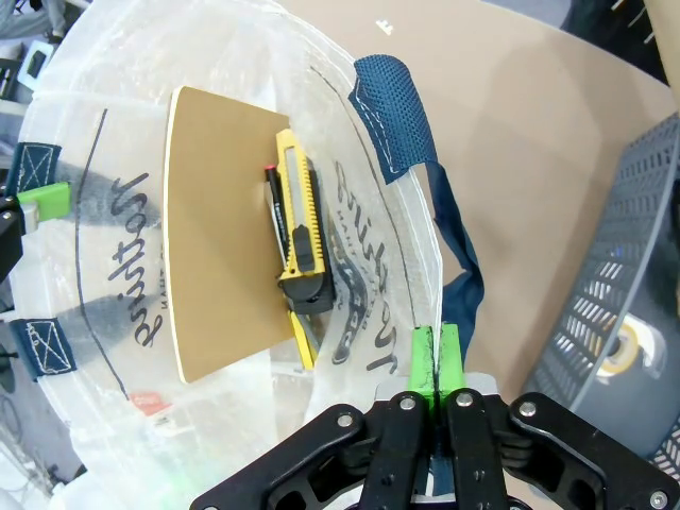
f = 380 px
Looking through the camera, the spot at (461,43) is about 34.9 cm away.
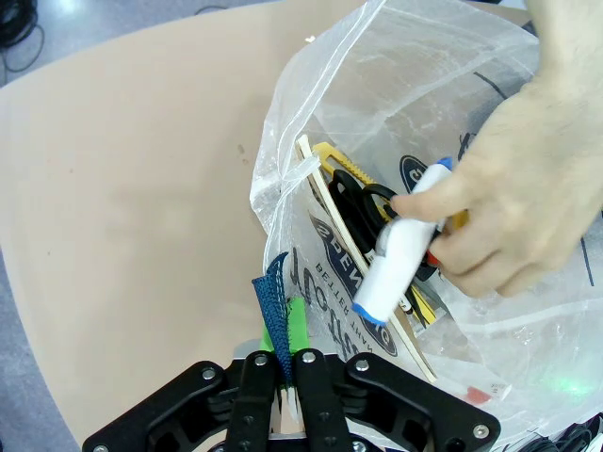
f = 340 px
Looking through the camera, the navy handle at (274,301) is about 12.4 cm away.
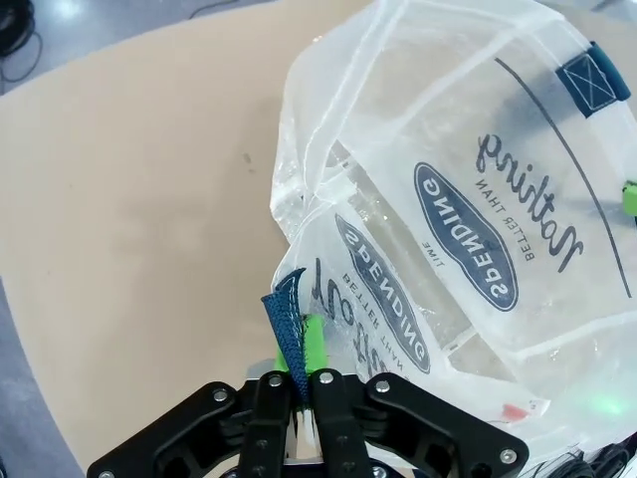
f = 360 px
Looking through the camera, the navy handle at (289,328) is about 12.6 cm away.
